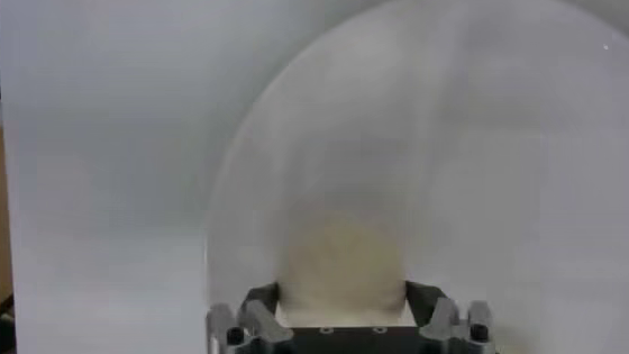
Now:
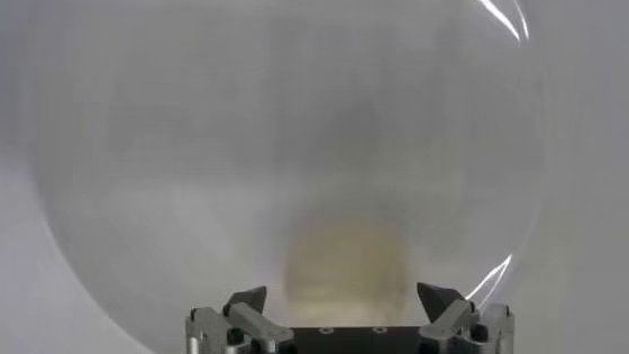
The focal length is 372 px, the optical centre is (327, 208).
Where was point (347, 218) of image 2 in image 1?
hidden
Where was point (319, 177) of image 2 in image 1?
[460, 292]
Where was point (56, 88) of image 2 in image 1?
[231, 207]
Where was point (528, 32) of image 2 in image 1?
out of view
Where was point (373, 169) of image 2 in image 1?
[514, 286]
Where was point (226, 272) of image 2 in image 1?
out of view
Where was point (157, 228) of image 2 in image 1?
hidden
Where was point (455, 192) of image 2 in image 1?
[596, 313]
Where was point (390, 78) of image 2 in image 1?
[542, 198]
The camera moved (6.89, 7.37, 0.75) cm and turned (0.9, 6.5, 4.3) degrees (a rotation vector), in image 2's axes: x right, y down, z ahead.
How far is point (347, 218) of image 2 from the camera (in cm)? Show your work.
In image 1: hidden, so can't triangulate
Estimated depth: about 25.0 cm
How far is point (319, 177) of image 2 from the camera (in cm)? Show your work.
In image 1: (460, 292)
Lens distortion: small
With the camera's turn undone = (460, 292) rotated by (-0.9, -6.5, -4.3) degrees = (420, 287)
Shift in y = 287 - 177 = 110 px
Pixels from centre = 287 - 208 = 79 px
Depth = (focal length * move down - pixels from centre * move ahead) / shift = (372 * 7.37 - 79 * 0.75) / 110 = (2741.64 - 59.25) / 110 = 2682.39 / 110 = 24.4 cm
